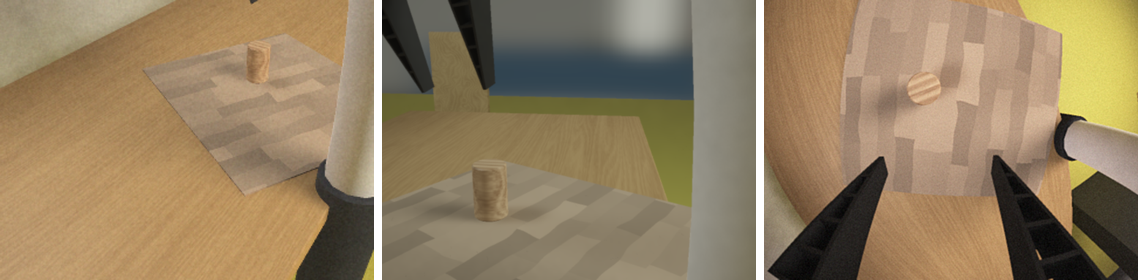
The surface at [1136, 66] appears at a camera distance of 967 millimetres.
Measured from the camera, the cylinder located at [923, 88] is 195 millimetres away.
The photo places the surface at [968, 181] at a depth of 296 millimetres.
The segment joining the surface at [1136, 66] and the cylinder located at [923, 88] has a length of 2086 millimetres.
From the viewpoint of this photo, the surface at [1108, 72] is 944 millimetres away.
